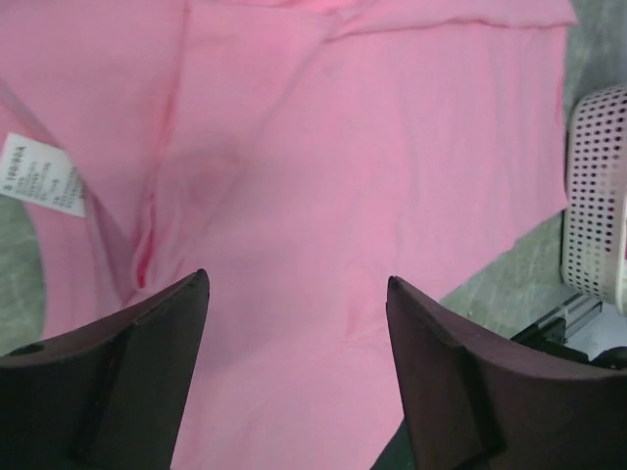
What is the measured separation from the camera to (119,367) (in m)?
0.082

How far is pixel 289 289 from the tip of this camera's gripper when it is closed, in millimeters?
153

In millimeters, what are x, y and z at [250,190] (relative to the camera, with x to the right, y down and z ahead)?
(-43, -33, 267)

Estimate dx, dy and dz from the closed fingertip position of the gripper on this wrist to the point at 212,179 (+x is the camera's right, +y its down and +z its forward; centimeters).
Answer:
(-5.9, -5.5, 10.1)

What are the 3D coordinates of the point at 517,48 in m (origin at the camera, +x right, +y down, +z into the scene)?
(0.237, -0.218, 0.438)

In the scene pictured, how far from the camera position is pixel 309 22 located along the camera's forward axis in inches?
10.83

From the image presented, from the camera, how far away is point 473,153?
1.358 ft

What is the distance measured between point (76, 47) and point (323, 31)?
0.166m

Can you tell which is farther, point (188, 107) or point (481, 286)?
point (481, 286)

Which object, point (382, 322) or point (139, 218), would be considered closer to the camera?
point (139, 218)

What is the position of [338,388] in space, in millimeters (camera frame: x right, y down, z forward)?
(24, 137, 348)

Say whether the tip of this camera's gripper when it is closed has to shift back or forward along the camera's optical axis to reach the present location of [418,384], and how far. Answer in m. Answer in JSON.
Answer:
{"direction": "back", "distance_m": 0.044}

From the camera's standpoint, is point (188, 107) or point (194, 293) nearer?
point (194, 293)

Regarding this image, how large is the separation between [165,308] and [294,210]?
19.0 centimetres

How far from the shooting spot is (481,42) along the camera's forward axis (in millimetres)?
396

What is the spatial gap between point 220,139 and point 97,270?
0.358 feet

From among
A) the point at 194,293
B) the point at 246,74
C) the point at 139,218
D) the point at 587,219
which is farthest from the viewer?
the point at 587,219

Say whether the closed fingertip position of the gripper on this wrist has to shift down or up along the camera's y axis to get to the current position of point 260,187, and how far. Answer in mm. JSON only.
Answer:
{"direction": "up", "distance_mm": 53}

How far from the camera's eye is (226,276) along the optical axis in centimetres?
26.6

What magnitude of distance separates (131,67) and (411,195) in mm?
254

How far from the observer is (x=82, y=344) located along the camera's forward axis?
0.079 meters

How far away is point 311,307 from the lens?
1.034 ft

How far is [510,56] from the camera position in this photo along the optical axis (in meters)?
0.432

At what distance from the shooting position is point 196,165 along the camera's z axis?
243mm

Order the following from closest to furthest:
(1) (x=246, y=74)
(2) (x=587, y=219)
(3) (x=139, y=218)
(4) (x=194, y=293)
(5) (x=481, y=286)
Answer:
(4) (x=194, y=293), (3) (x=139, y=218), (1) (x=246, y=74), (5) (x=481, y=286), (2) (x=587, y=219)

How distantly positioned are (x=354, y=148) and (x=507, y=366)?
0.878 feet

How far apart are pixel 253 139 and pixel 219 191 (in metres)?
0.043
